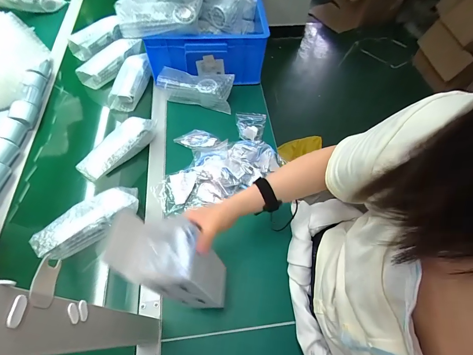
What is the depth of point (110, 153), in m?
0.614
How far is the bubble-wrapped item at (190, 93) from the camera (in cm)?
76.0
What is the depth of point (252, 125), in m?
0.715
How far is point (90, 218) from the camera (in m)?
0.511
